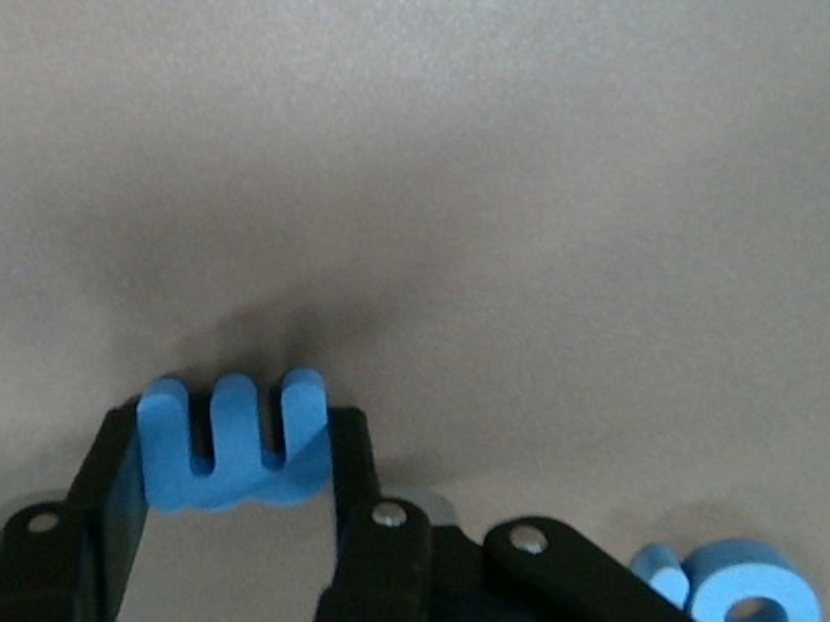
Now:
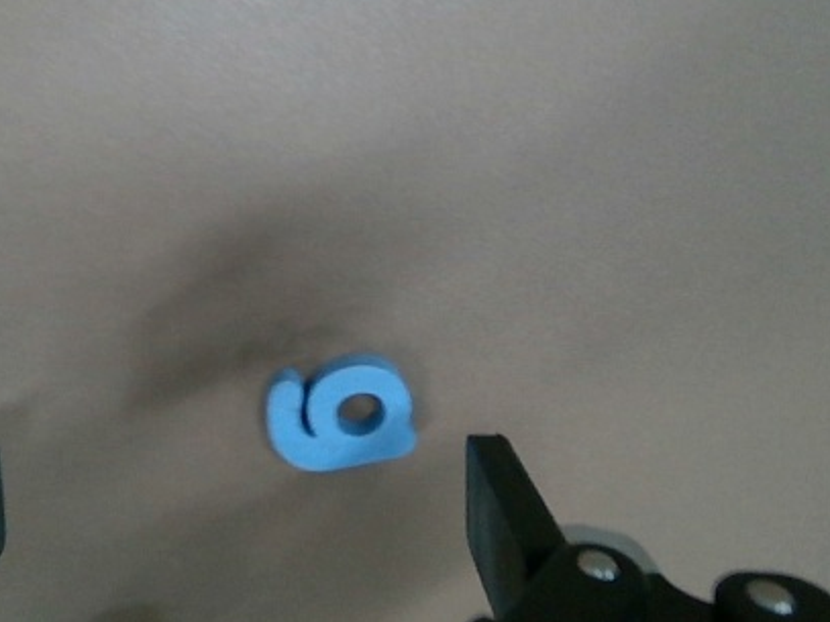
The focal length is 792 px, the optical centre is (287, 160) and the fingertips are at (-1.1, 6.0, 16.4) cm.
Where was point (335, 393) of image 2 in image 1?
[730, 591]
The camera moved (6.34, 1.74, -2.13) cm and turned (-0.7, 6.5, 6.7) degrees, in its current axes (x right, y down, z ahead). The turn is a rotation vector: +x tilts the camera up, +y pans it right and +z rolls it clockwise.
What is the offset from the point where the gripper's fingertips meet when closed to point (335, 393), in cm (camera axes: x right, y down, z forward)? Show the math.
In image 1: (730, 591)
Lens distortion: small
Without the rotation = (730, 591) rotated by (0.7, -6.5, -6.7) degrees = (659, 509)
Disparity in x = 659 − 335 = 324 px
Pixels from centre = 659 − 287 = 372 px
Depth = (focal length × move right − pixels from centre × move ahead) / disparity = (792 × 6.34 − 372 × (-2.13)) / 324 = (5021.28 − (-792.36)) / 324 = 5813.64 / 324 = 17.9 cm
Right of the camera = (x − centre x) × depth / focal length = (335 − 287) × 17.9 / 792 = 1.1 cm
Down from the camera = (y − centre y) × depth / focal length = (393 − 160) × 17.9 / 792 = 5.3 cm
Offset = (right, down, depth) − fingertips = (1.1, 5.3, 17.9) − (-1.1, 6.0, 16.4) = (2.2, -0.7, 1.5) cm
Between the fingers? no
